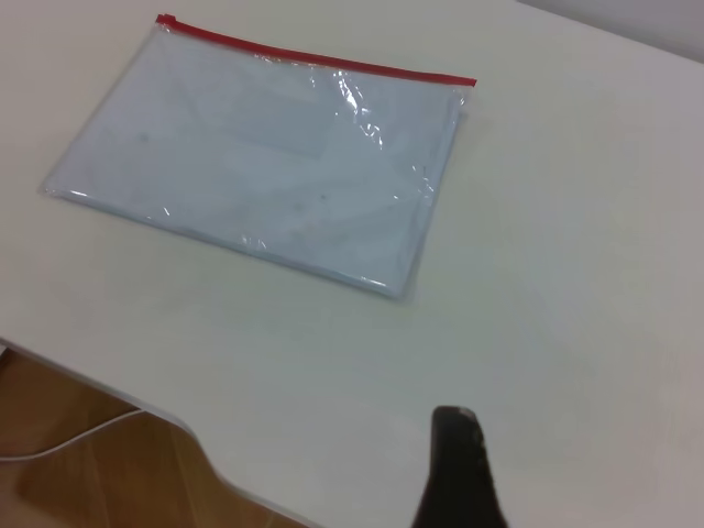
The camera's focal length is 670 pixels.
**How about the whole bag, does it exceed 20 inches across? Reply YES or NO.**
NO.

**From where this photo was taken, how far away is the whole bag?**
23.7 inches.

